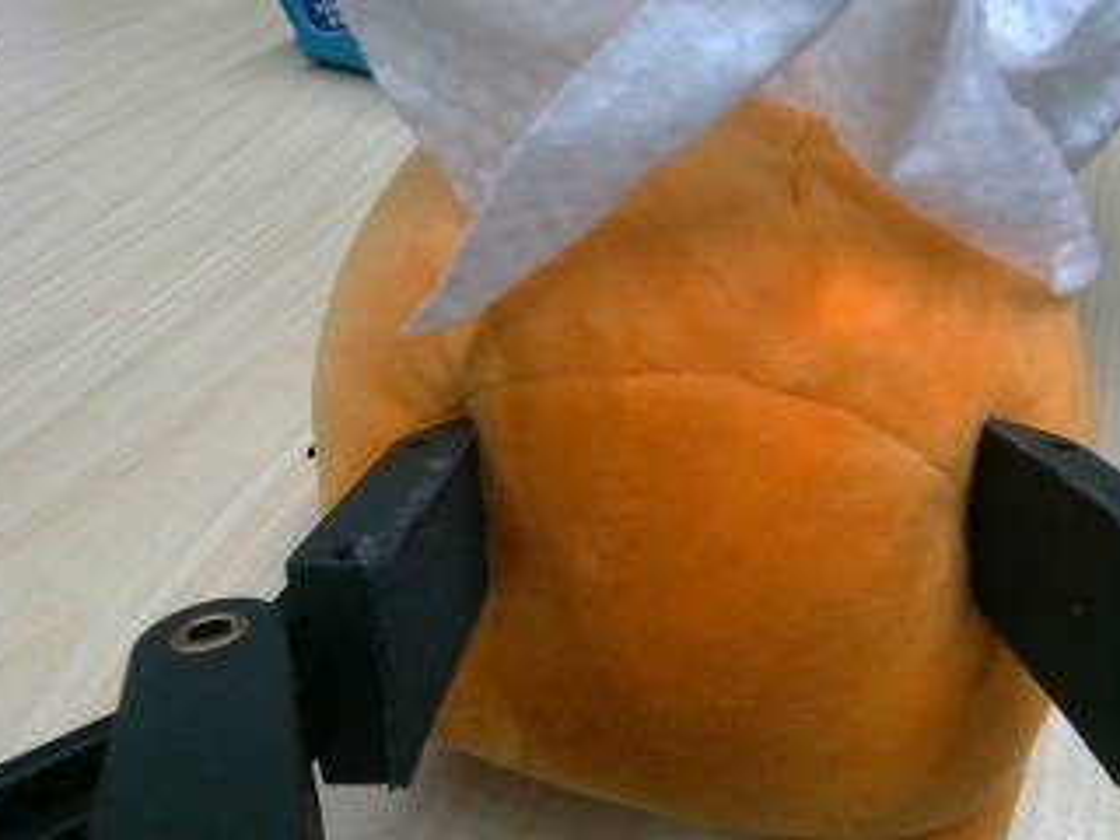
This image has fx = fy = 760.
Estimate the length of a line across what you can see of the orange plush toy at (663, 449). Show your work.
Actual size ≈ 8.4 cm
Opposite edges: (316, 390), (968, 502)
Size in pixels = √((968 − 316)² + (502 − 390)²) = 662 px
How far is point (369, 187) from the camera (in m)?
0.261
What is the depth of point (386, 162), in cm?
27.2
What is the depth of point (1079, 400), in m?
0.103
